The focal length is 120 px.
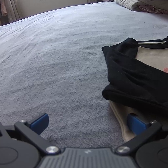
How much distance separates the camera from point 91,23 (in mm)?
495

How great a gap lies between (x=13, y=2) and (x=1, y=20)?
1.349 feet

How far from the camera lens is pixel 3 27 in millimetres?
1030

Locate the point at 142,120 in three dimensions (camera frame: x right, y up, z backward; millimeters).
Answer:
(56, -35, -105)

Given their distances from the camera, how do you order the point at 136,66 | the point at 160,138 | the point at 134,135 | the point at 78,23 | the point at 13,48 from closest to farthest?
1. the point at 160,138
2. the point at 134,135
3. the point at 136,66
4. the point at 13,48
5. the point at 78,23

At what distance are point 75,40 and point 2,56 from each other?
0.968 feet

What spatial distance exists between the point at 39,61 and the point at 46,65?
3.5cm

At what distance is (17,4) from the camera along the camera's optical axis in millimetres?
1696

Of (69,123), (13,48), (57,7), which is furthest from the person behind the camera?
(57,7)

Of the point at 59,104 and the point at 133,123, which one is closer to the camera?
the point at 133,123

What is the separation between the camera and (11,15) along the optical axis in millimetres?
1718

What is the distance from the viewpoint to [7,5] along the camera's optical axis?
1.535 metres

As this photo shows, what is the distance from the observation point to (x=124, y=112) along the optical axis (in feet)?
0.493

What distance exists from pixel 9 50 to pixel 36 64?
248 millimetres

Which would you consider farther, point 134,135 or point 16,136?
point 134,135

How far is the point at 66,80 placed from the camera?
8.86 inches

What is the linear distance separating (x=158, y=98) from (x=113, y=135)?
86 mm

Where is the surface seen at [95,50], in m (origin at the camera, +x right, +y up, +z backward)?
(0.028, 0.083, -0.297)

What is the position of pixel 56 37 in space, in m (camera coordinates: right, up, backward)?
(-0.100, 0.166, -0.410)

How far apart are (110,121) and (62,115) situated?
6.7 cm

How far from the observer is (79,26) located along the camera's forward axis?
1.584 ft

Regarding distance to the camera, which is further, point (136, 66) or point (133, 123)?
point (136, 66)

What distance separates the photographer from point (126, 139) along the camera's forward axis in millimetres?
118
